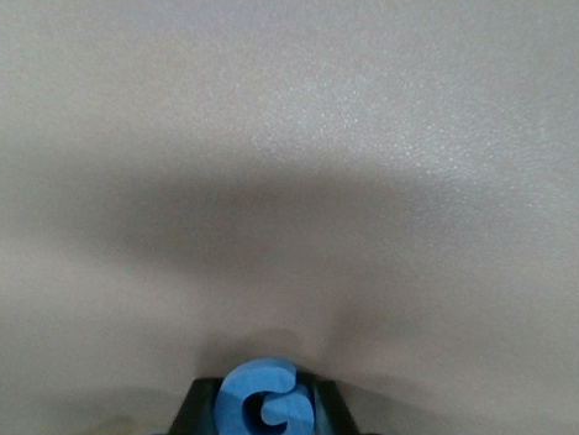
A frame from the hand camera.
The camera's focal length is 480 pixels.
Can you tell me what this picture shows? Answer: A chunky blue letter G sits at the dark gripper at the bottom edge, in front of a plain, shadowed greyish-beige surface.
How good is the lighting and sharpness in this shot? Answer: The light is dim and uneven with soft shadows, and the image is somewhat grainy and soft.
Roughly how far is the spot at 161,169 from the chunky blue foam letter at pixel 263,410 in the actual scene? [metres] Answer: 0.078 m
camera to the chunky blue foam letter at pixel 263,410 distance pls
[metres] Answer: 0.139 m
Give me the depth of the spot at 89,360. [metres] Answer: 0.155 m
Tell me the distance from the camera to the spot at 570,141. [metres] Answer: 0.138 m
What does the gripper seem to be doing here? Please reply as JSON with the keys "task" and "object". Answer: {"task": "holding or picking up an object", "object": "blue letter G"}
